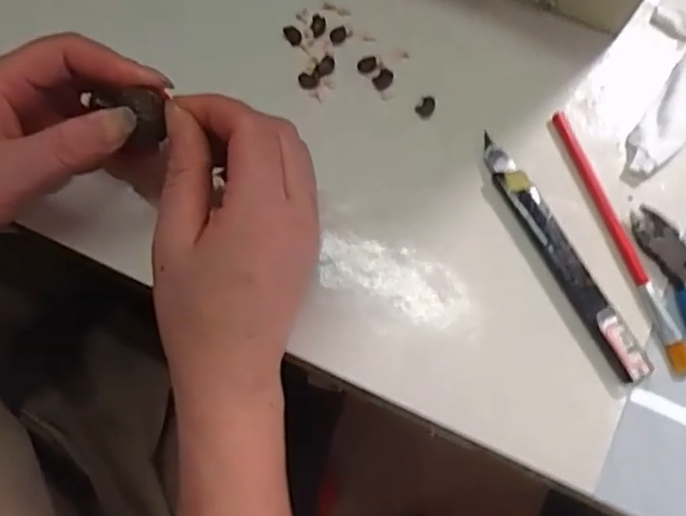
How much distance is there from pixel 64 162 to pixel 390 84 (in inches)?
6.77

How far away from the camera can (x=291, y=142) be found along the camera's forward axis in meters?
0.30

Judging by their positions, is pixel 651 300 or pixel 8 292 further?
pixel 8 292

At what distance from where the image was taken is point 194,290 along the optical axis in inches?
11.05

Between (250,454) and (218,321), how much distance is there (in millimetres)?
59

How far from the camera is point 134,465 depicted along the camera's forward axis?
410 mm

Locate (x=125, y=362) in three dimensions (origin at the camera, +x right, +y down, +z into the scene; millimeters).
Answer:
(-137, 66, 425)

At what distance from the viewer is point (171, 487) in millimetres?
398

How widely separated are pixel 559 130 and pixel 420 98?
0.08m

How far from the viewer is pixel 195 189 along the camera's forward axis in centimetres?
29.5

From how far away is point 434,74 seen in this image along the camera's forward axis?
0.37 m

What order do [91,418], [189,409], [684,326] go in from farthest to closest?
1. [91,418]
2. [684,326]
3. [189,409]

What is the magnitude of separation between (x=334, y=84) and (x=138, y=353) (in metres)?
0.21

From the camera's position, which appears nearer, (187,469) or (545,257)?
(187,469)

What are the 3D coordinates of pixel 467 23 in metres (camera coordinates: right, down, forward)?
(0.070, -0.132, 0.378)

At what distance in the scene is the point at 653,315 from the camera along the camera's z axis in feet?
1.09

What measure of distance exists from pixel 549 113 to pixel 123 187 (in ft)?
0.76

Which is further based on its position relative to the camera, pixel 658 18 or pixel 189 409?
pixel 658 18

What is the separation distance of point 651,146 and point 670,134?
14 millimetres

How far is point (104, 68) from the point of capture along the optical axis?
0.30 m

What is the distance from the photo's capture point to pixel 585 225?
34.5cm

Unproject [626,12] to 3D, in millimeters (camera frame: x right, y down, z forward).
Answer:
(151, -131, 357)

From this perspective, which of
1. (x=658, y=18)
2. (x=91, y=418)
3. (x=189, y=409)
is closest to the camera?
(x=189, y=409)
